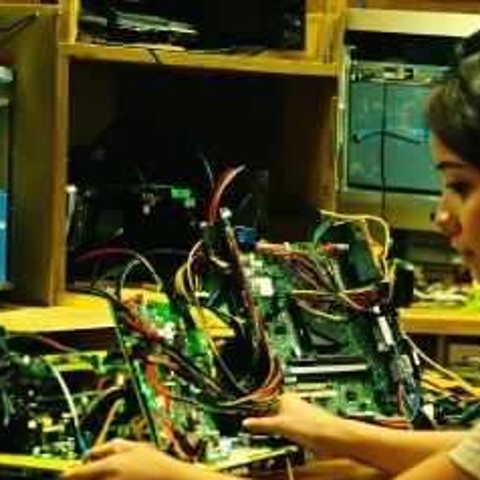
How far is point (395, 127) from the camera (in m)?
3.236
